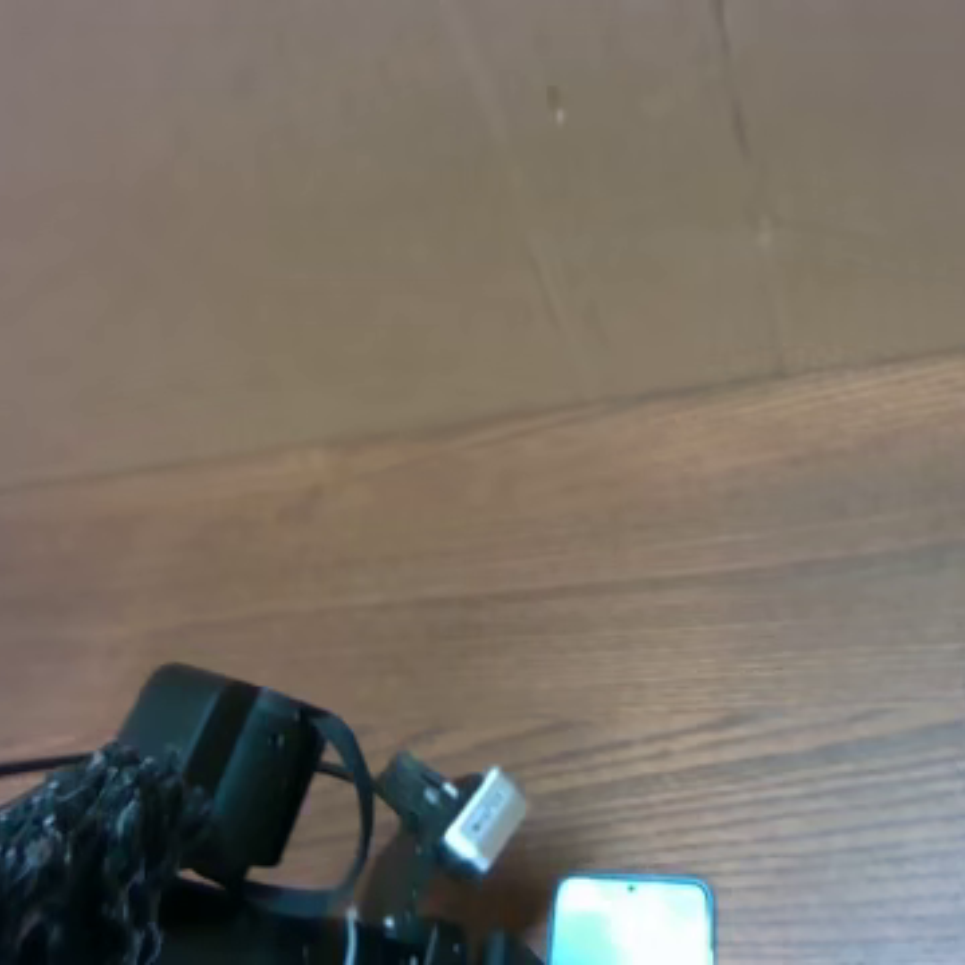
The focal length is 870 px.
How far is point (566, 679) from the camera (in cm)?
51.6
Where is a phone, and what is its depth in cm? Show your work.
Position in the image: (631, 920)
Opposite edges: (553, 919), (711, 919)
Apparent size = 711 - 553 = 158 px
Actual size ≈ 7.8 cm
Depth = focal length × actual size / apparent size = 870 × 7.8 / 158 = 42.9 cm
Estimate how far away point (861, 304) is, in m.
0.572
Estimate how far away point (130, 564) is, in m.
0.708
